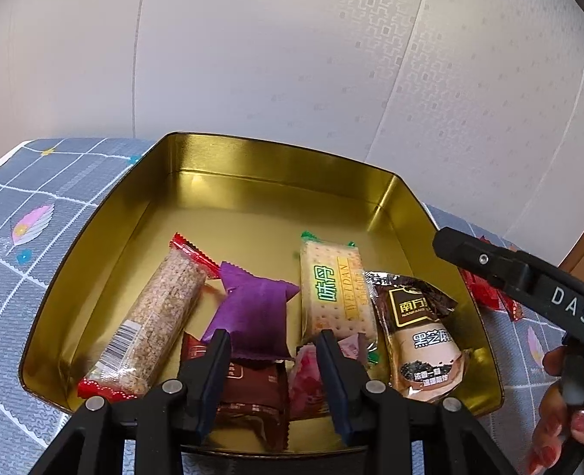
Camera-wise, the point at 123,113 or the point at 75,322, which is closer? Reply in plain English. The point at 123,113 and the point at 75,322 differ in depth, and the closer of them is the point at 75,322.
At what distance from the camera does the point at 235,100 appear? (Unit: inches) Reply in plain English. The point at 235,100 sits 13.9 inches from the camera.
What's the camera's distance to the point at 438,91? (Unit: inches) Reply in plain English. The point at 438,91 lies at roughly 12.4 inches from the camera.
